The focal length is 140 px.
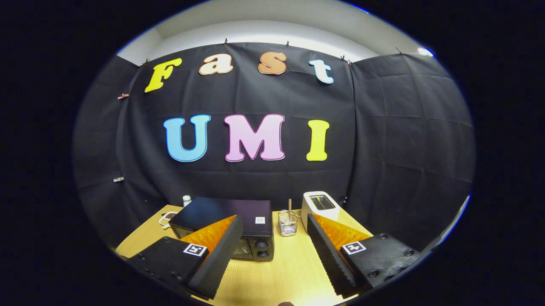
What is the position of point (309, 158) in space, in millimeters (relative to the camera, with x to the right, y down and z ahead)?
(234, -2, 963)

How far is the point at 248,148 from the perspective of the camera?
0.868 meters

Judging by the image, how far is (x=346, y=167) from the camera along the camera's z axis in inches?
41.36

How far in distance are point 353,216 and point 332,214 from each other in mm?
758

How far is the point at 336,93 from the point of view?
0.955 m

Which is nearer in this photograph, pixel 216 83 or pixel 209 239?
pixel 209 239

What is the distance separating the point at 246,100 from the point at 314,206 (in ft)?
2.652

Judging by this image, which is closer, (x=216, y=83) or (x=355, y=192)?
(x=216, y=83)

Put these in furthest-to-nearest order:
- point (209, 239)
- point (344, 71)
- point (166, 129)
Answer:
point (344, 71), point (166, 129), point (209, 239)

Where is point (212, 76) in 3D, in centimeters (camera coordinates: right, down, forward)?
(-45.2, -66.8, 74.9)

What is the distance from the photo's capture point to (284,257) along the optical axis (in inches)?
14.75

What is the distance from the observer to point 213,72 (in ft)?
2.447

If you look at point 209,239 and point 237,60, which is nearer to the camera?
point 209,239

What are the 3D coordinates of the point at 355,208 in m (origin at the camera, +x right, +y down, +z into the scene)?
(0.685, 0.492, 0.988)

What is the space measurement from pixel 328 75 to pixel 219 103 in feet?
2.989

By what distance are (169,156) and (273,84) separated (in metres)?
0.928

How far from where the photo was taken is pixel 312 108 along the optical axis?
0.928 m

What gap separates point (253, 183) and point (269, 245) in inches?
23.39

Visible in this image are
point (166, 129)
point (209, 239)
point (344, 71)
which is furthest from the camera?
point (344, 71)

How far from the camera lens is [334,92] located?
0.950 metres

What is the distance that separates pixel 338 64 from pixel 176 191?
6.111 feet

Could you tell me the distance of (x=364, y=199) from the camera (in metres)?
0.919

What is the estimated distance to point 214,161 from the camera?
83.1 cm
